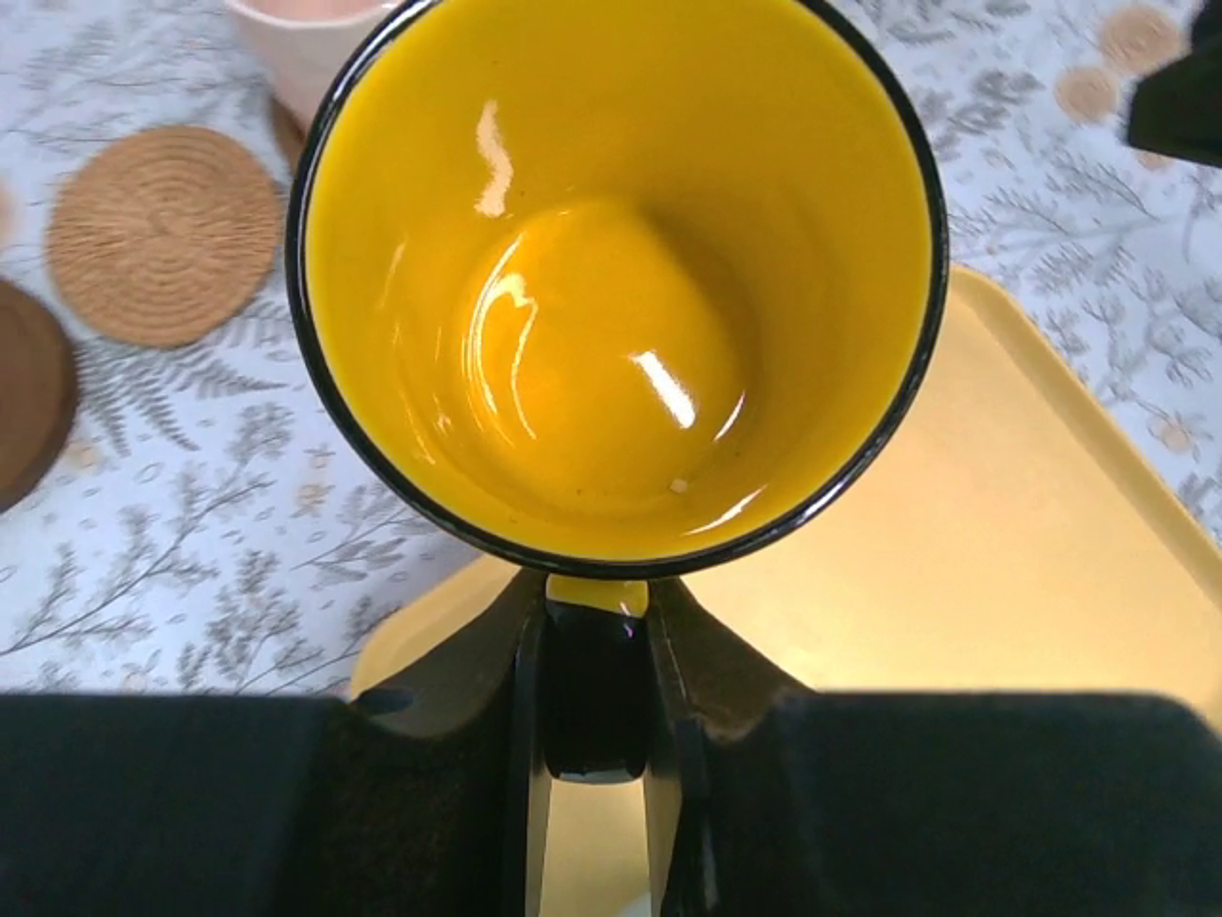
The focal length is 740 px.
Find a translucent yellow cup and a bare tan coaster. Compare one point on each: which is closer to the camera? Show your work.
Translucent yellow cup: pixel (611, 287), depth ≈ 14.6 cm
Bare tan coaster: pixel (163, 234), depth ≈ 30.8 cm
Comparison: 14.6 < 30.8
Closer to the camera: translucent yellow cup
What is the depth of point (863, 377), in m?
0.108
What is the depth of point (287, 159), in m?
0.320
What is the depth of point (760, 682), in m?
0.081
